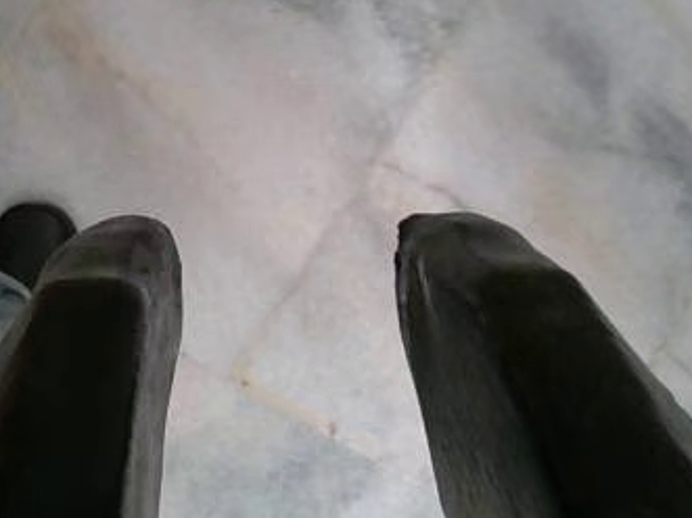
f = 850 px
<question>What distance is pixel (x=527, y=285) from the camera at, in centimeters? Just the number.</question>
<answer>7.5</answer>
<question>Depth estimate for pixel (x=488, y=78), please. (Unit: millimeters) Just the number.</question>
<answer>652</answer>
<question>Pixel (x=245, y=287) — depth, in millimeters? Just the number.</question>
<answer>640</answer>
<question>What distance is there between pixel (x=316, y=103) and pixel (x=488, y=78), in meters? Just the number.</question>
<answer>0.135</answer>
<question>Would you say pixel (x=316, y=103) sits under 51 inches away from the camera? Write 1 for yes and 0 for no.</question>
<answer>1</answer>
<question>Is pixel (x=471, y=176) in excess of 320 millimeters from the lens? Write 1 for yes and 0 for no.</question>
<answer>1</answer>
